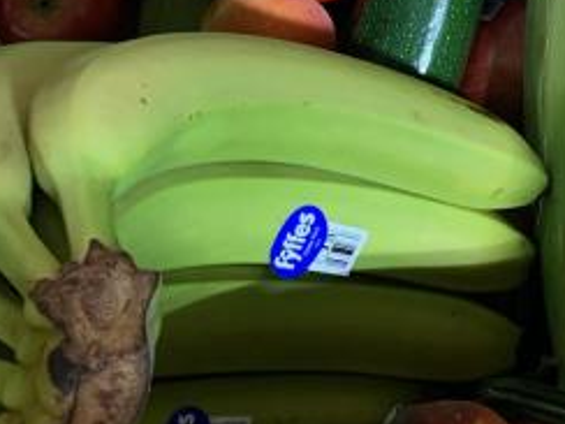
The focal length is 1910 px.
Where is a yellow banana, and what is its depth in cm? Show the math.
Position in the image: (262, 126)
Edges: (31, 117), (526, 144)
Apparent size = sqrt((526 - 31)^2 + (144 - 117)^2) = 496 px
Physical size ≈ 17.5 cm
Depth = focal length * physical size / apparent size = 1910 * 17.5 / 496 = 67.4 cm
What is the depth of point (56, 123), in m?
0.631
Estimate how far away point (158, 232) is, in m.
0.671
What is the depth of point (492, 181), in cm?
70.8
